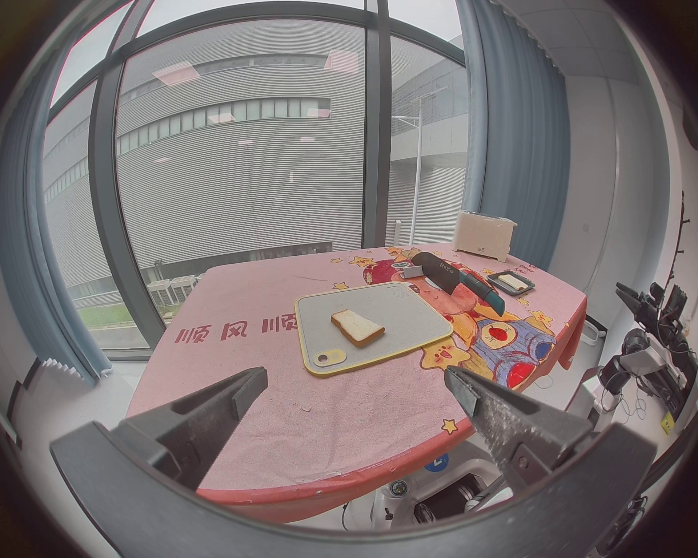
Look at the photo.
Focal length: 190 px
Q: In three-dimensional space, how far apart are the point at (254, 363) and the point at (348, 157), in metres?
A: 0.973 metres
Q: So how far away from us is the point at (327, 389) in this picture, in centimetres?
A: 21.6 centimetres
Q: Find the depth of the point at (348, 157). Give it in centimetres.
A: 87.6 centimetres
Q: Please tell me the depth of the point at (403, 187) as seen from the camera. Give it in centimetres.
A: 100.3 centimetres
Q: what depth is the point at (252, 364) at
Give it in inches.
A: 9.5 inches
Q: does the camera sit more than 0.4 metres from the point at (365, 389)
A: no
